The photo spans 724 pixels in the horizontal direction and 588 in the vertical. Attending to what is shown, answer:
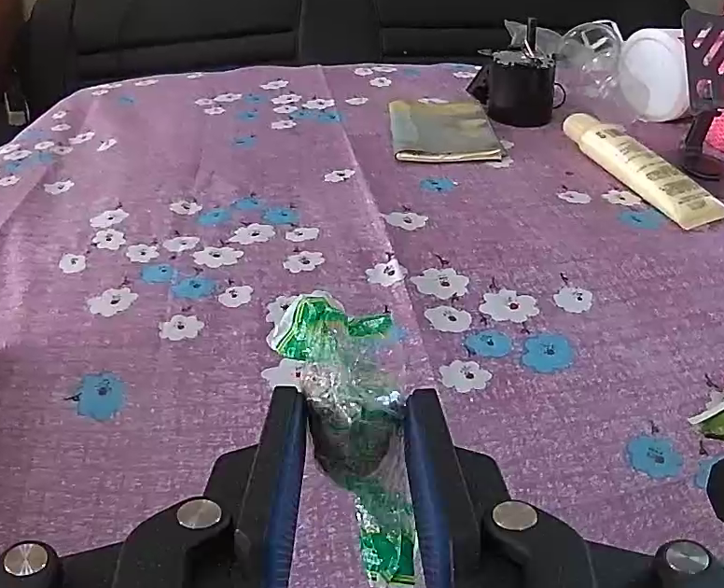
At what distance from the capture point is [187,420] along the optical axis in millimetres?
218

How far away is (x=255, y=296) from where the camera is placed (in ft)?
0.914

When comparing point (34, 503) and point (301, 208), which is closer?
point (34, 503)

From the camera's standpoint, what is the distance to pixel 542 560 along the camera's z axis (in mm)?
70

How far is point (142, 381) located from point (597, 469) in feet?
0.616

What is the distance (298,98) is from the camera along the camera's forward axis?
20.03 inches

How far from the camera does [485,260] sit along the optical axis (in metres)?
0.296

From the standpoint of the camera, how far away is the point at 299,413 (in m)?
0.111

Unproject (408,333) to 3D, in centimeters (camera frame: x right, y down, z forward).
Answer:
(2.1, 1.8, 25.5)

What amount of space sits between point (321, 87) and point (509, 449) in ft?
1.389

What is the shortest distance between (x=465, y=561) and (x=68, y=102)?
64.3cm

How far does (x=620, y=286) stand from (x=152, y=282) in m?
0.245

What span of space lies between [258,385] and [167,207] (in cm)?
17.3

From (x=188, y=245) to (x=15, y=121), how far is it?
130.8cm

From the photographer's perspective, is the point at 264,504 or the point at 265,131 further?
the point at 265,131

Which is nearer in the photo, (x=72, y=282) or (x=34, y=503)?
(x=34, y=503)

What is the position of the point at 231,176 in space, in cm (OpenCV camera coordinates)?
(-9.1, -8.1, 38.8)

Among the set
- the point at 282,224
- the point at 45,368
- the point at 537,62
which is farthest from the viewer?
the point at 537,62

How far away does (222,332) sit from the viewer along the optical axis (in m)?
0.259

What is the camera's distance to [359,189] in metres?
0.365

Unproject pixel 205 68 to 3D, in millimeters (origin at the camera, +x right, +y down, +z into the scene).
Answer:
(-390, -557, 1312)

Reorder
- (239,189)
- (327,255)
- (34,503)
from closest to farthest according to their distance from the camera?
(34,503) < (327,255) < (239,189)

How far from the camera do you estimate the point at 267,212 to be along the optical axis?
346 mm
